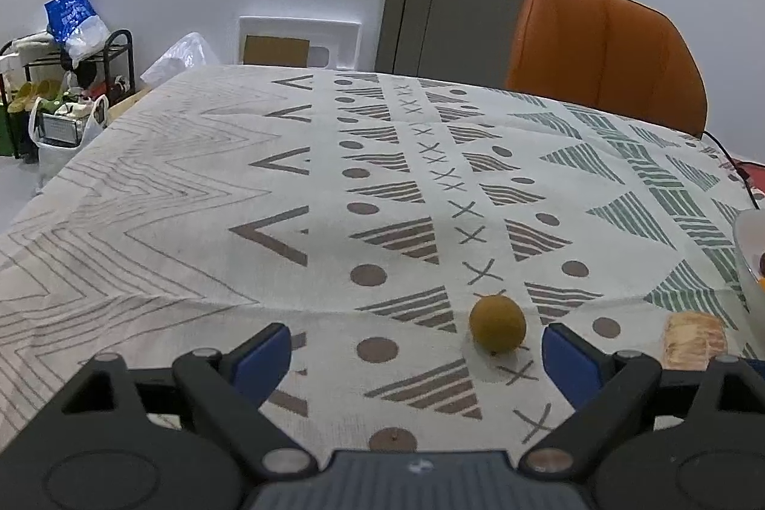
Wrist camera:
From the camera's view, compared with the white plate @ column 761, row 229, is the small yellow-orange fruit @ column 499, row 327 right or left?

Left

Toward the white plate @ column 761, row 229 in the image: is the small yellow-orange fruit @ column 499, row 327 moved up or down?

Up

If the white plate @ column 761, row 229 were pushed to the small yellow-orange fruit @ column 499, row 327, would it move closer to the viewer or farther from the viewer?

Closer

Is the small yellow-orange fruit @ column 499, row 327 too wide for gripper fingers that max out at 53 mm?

No

